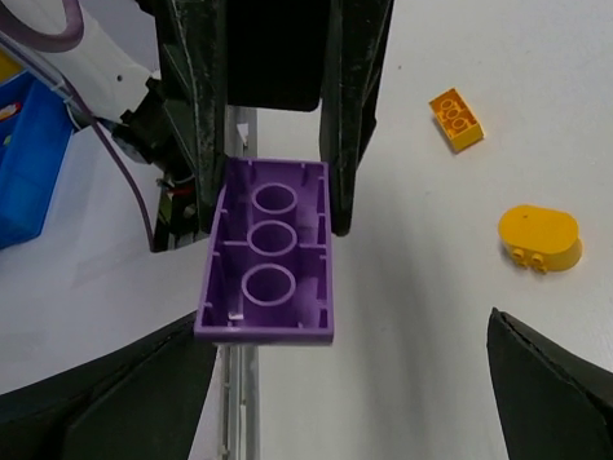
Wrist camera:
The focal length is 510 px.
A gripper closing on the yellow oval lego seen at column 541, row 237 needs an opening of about 2.4 inches.
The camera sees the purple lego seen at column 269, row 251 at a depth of 5.7 inches.
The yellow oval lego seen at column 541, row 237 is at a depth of 15.5 inches.
